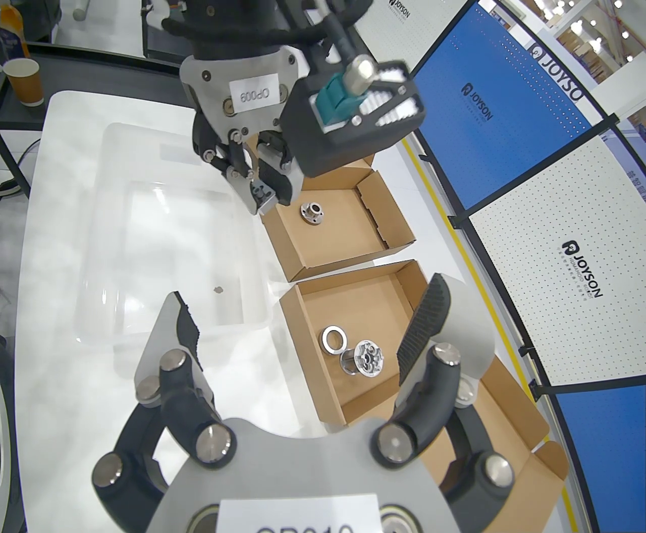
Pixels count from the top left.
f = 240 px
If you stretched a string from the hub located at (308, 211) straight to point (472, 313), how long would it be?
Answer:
About 46.5 cm.
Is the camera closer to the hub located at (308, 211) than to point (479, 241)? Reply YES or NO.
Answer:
YES.
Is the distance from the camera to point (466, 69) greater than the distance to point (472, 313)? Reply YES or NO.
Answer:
YES.
